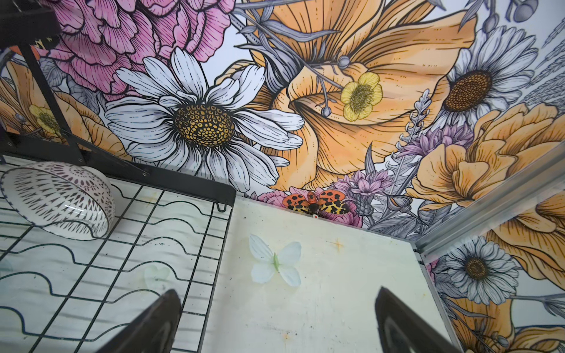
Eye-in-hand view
Question: Going by depth from the camera, is the point at (222, 45) the nearer one relative to the point at (337, 198)?
[1] Yes
[2] No
Answer: 1

Question: How far away from the viewer does the point at (215, 143) sit?
[1] 36.5 centimeters
[2] 25.1 centimeters
Answer: 1

Question: I want to know how far the point at (504, 135) is from the camera.
[1] 16.5 centimeters
[2] 31.3 centimeters
Answer: 2

